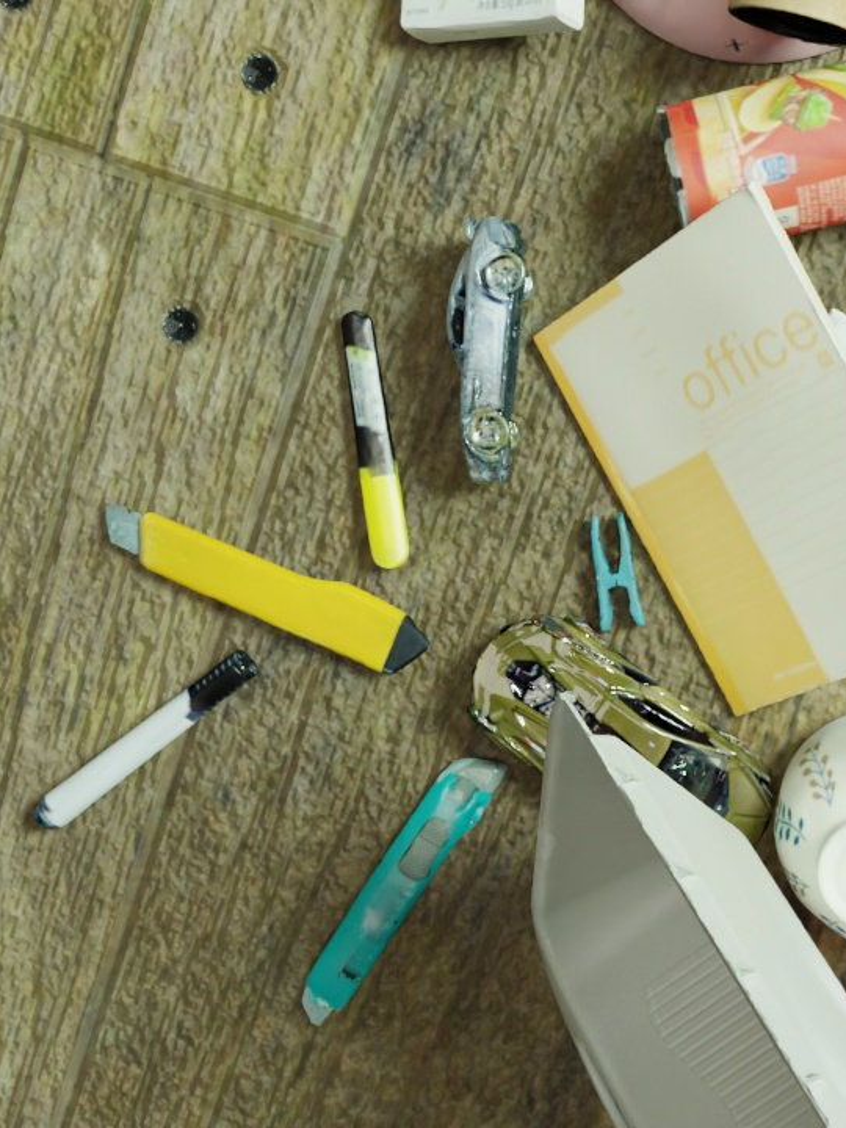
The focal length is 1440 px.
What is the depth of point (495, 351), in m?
0.639
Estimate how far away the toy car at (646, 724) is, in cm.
67.3
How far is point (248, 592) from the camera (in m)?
0.682
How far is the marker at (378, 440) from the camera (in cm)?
68.4
